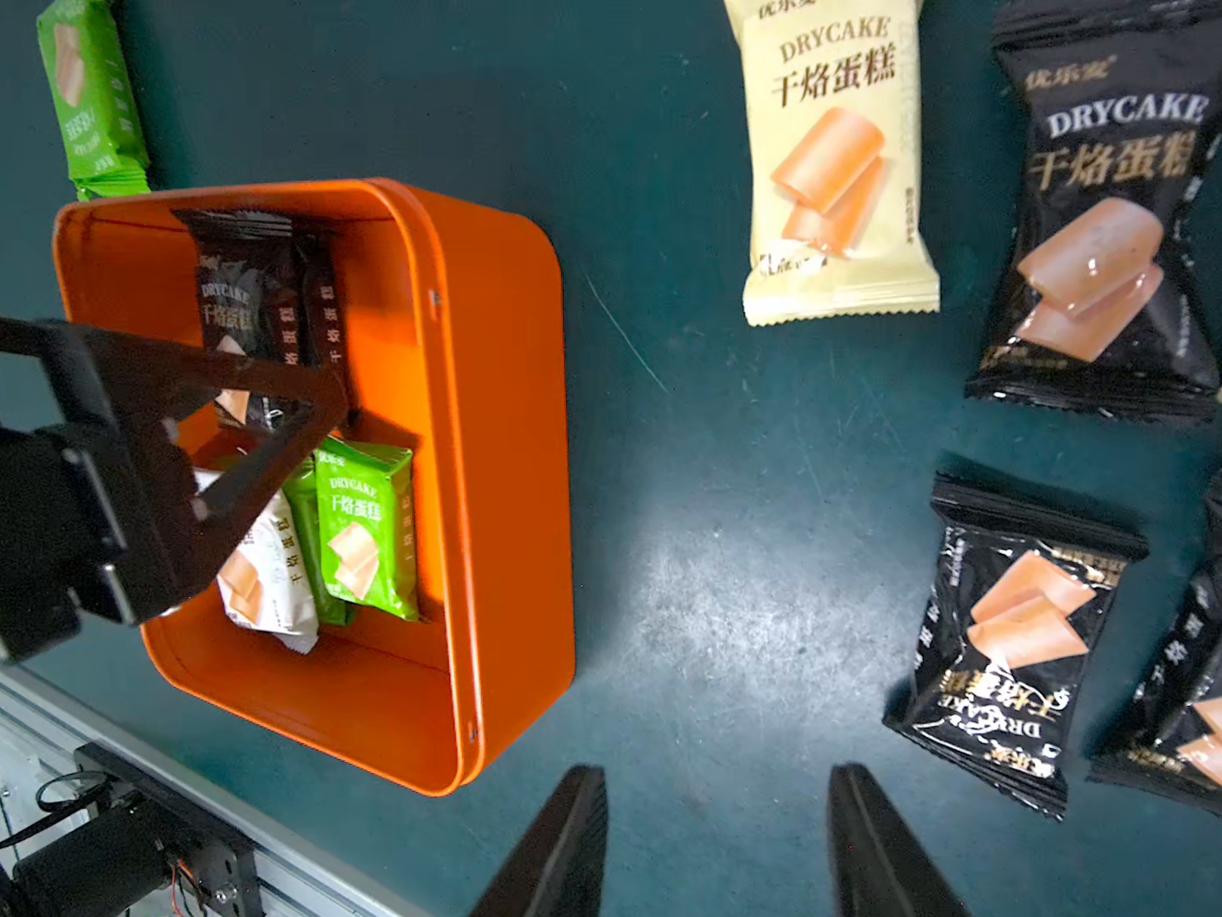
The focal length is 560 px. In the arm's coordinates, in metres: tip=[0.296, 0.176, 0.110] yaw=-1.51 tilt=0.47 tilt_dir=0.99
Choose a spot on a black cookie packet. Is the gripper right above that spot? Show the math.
Black cookie packet: pixel (1126, 74)
Spot straight below the gripper: (828, 595)
Offset right in the picture ≈ 0.061 m
Offset up in the picture ≈ 0.126 m
Picture right, in the arm's axes = (cos(yaw), sin(yaw)) = (cos(-1.51), sin(-1.51)) = (0.061, -0.998)
Picture up, in the arm's axes = (-sin(yaw), cos(yaw)) = (0.998, 0.061)
Move = offset right × picture right + offset up × picture up = 0.061 × (0.061, -0.998) + 0.126 × (0.998, 0.061) = (0.129, -0.053) m
New position = tip + move = (0.296, 0.176) + (0.129, -0.053) = (0.425, 0.123) m
Length of the move = √(0.129² + (-0.053)²) = 0.139 m
Lined up (within 0.02 m)? 0.139 ≥ 0.02, so no
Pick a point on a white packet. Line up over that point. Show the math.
White packet: pixel (267, 600)
Spot straight below the gripper: (828, 595)
Offset right in the picture ≈ -0.240 m
Offset up in the picture ≈ -0.024 m
Picture right, in the arm's axes = (cos(yaw), sin(yaw)) = (cos(-1.51), sin(-1.51)) = (0.061, -0.998)
Picture up, in the arm's axes = (-sin(yaw), cos(yaw)) = (0.998, 0.061)
Move = offset right × picture right + offset up × picture up = -0.240 × (0.061, -0.998) + (-0.024) × (0.998, 0.061) = (-0.039, 0.238) m
New position = tip + move = (0.296, 0.176) + (-0.039, 0.238) = (0.257, 0.414) m
Length of the move = √((-0.039)² + 0.238²) = 0.241 m
Lined up already (within 0.02 m)? 0.241 ≥ 0.02, so no
